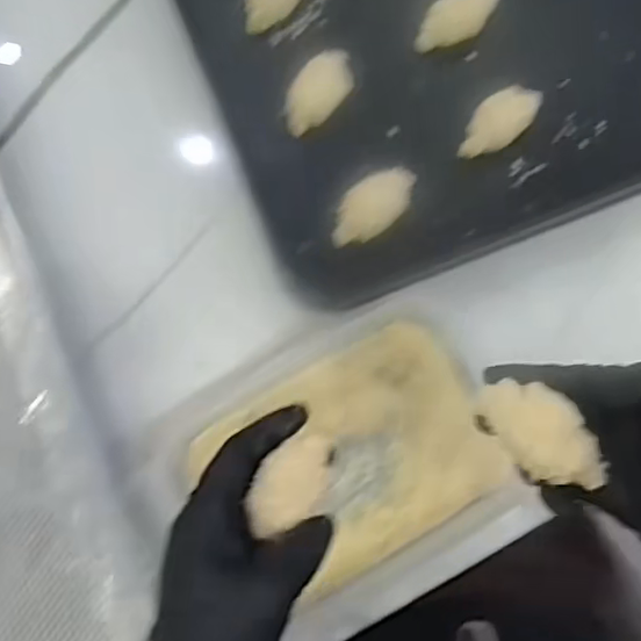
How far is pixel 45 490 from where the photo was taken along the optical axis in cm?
50.5

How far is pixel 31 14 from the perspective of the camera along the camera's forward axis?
574mm

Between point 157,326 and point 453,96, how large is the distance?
279 mm

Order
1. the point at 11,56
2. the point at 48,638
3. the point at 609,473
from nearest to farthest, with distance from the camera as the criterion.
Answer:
1. the point at 609,473
2. the point at 48,638
3. the point at 11,56

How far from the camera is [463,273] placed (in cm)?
51.9

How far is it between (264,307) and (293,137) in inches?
5.00

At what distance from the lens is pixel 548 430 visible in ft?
1.112

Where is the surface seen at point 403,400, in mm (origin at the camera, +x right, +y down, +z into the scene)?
(59, 56, 501)

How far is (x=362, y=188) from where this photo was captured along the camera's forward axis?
495mm

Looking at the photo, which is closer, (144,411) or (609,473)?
(609,473)

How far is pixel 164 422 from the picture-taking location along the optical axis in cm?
49.8

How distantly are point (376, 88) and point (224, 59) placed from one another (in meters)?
0.116

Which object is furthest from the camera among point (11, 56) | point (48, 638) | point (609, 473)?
point (11, 56)

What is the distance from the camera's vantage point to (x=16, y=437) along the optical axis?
0.509 m

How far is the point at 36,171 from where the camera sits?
1.714 feet

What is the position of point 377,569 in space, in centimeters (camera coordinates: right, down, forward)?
(3.9, 16.6, 48.1)

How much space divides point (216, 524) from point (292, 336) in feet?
0.577

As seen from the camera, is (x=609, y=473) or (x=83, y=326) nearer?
(x=609, y=473)

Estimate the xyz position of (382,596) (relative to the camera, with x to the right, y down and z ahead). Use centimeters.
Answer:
(4.2, 18.4, 48.2)

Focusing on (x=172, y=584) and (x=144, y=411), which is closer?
(x=172, y=584)

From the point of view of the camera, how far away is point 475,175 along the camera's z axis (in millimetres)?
508

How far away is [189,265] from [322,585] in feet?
0.798

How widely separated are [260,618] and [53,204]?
0.334 metres
